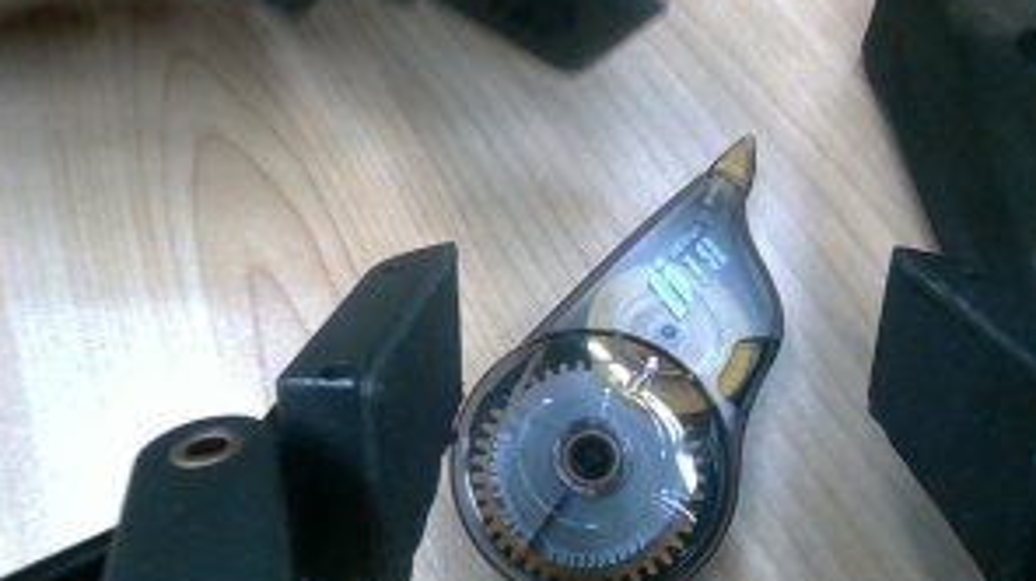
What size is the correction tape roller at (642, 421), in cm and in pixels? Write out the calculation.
Actual span ≈ 7.2 cm
Endpoints: (492, 566), (775, 295)
Span in the image = √((775 - 492)² + (566 - 295)²) = 392 px
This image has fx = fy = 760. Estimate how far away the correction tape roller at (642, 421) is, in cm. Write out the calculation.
Distance from the camera = focal length · actual span / span in the image = 760 · 7.2 / 392 = 14.0 cm
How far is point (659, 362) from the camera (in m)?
0.132
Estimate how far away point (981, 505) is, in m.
0.077
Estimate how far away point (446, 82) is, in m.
0.187
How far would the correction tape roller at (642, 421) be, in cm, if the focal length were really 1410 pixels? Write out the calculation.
Distance from the camera = focal length · actual span / span in the image = 1410 · 7.2 / 392 = 25.9 cm
